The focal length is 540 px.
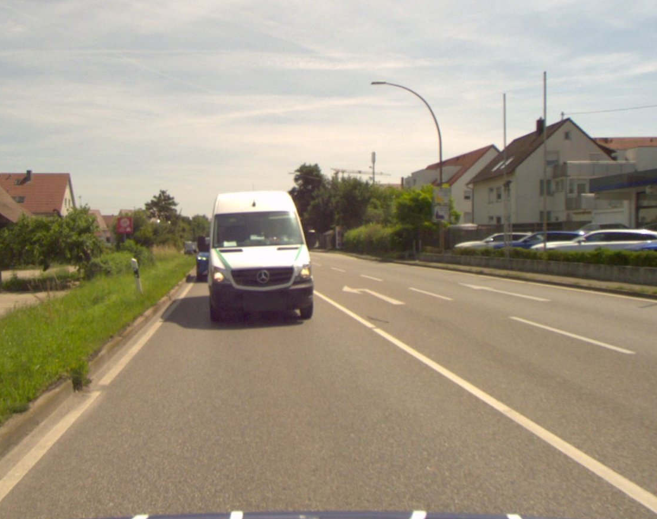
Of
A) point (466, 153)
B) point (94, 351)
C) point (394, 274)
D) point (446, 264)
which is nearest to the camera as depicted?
point (94, 351)

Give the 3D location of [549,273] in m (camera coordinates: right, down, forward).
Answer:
(7.10, 0.43, 19.63)

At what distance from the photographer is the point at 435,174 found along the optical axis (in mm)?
81441

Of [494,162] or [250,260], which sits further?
[494,162]

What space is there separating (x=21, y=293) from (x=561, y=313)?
2036 cm

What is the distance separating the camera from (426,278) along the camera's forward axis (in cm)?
2092

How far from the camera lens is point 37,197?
231 feet

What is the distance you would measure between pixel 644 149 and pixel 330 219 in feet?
131

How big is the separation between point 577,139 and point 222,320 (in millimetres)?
49892

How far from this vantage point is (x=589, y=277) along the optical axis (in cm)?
1753

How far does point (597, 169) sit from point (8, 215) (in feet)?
183

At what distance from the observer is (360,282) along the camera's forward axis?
63.7 ft

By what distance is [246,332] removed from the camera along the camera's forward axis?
9435mm

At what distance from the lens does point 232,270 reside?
9.43 m

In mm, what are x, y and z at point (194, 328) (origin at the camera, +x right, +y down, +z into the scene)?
(-2603, 1297, 9935)

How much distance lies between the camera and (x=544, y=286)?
1719 cm

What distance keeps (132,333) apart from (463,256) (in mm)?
20607

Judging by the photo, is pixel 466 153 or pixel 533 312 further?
pixel 466 153

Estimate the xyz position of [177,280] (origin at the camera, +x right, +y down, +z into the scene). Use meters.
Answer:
(-5.41, 0.73, 18.33)

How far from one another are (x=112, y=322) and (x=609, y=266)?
13.9m

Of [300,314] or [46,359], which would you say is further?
[300,314]

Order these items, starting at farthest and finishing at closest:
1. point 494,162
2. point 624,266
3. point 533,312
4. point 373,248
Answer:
point 494,162
point 373,248
point 624,266
point 533,312

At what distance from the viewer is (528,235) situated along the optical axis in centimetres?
2993
